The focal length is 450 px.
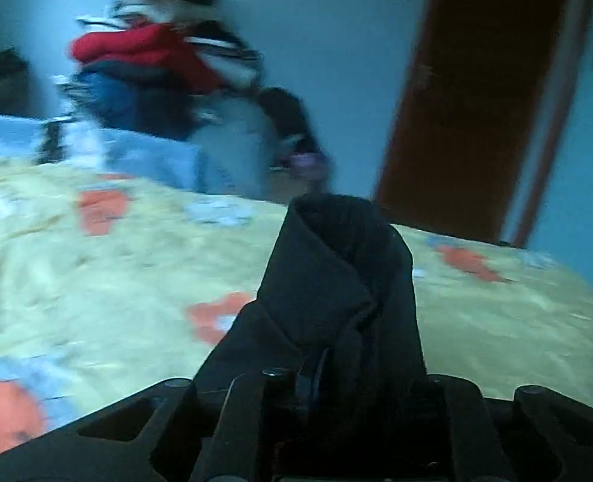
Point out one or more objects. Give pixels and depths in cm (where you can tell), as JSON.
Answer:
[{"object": "black pants", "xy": [342, 282]}, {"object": "yellow flowered bedspread", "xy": [35, 282], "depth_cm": 41.0}, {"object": "brown door", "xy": [475, 77], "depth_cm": 232.2}]

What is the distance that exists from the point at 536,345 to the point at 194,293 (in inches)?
16.19

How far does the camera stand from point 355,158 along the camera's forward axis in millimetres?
2539

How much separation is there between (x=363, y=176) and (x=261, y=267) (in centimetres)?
209.4

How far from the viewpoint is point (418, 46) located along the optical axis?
2.285m

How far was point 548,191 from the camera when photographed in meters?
1.439

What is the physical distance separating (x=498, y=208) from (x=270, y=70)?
1.603m

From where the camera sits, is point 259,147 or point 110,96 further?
point 259,147

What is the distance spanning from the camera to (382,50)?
232.3cm

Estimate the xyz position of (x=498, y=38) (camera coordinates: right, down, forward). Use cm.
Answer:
(113.0, -119.5, 221.4)

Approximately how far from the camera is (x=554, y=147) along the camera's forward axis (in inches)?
55.36

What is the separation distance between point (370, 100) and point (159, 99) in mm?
1220

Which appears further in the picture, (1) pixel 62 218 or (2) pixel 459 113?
(2) pixel 459 113

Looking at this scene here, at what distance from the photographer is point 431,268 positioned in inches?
25.71

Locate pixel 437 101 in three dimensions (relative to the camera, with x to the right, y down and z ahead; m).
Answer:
(0.788, -0.807, 2.386)

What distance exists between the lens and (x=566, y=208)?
1.307 metres

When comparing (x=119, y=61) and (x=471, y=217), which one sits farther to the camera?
(x=471, y=217)

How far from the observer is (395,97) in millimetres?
2423
